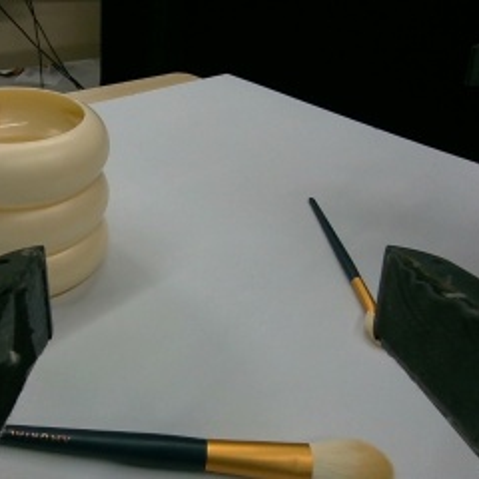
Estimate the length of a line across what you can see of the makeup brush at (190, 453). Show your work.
Real size ~ 16.6 cm
Edge pixels: (8, 446), (389, 462)
Apparent size = sqrt((389 - 8)**2 + (462 - 446)**2) = 381 px
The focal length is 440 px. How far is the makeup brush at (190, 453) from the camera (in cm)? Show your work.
Distance from the camera = focal length * real size / apparent size = 440 * 16.6 / 381 = 19.2 cm
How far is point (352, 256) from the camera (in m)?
0.328
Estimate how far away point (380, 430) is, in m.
0.215
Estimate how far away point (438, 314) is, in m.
0.077
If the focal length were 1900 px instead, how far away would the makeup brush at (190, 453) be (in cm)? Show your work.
Distance from the camera = focal length * real size / apparent size = 1900 * 16.6 / 381 = 82.8 cm
